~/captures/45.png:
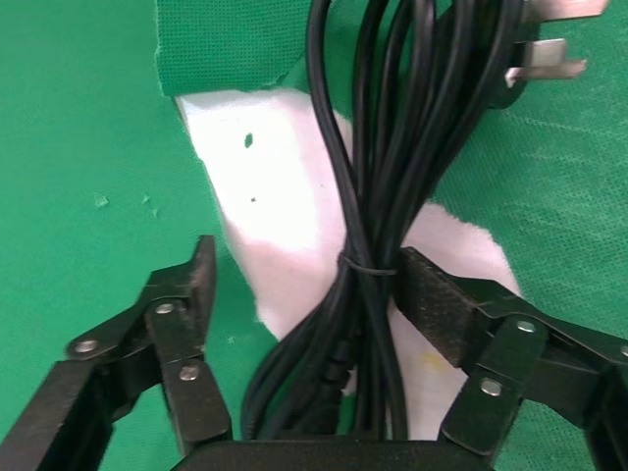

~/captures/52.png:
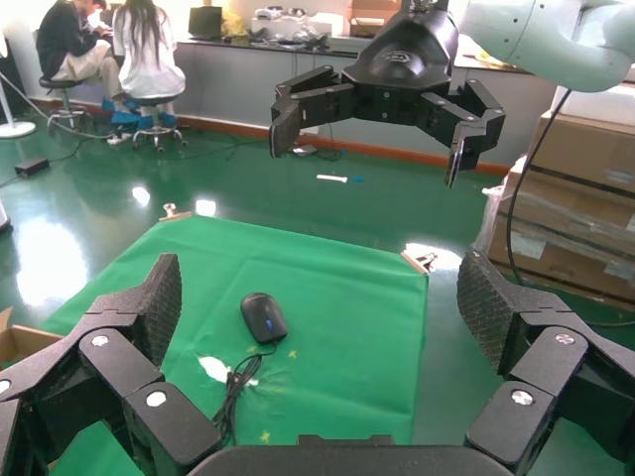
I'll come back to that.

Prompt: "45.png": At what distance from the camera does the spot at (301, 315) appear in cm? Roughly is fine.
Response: 18

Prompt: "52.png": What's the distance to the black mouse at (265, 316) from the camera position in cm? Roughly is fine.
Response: 66

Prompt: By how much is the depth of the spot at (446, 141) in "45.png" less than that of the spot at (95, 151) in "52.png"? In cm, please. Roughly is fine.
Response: 303

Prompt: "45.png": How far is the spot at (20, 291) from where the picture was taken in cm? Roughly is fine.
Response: 21

